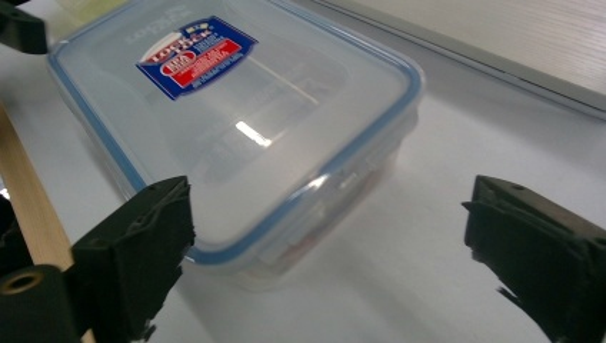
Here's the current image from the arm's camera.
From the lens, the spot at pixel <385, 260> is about 6.2 in away.
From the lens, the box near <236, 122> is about 5.1 in away.
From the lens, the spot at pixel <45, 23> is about 6.4 in away.
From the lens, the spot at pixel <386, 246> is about 6.4 in away.
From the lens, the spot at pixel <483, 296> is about 5.6 in away.
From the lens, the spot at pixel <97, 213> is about 7.8 in away.
